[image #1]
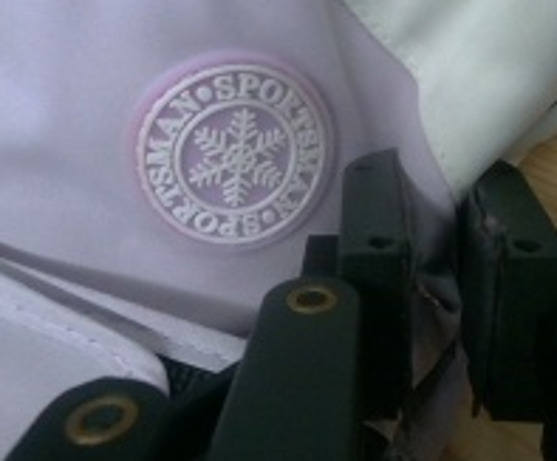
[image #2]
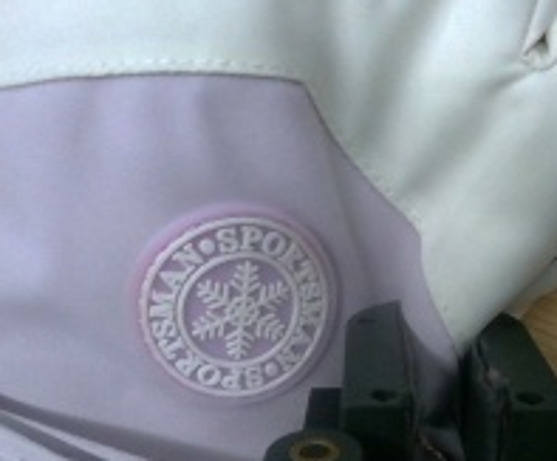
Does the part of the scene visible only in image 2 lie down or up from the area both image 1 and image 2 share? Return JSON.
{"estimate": "up"}
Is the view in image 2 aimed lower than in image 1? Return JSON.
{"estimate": "no"}
